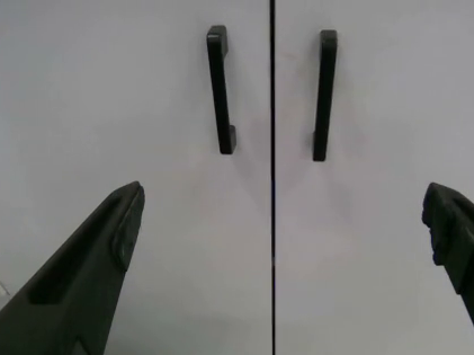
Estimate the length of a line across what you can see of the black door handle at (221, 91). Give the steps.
Real size ≈ 9.4 cm
Edges: (215, 26), (227, 154)
Size in pixels = sqrt((227 - 215)^2 + (154 - 26)^2) = 129 px
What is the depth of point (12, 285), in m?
0.505
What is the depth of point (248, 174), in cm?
31.5
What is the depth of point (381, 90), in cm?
26.3
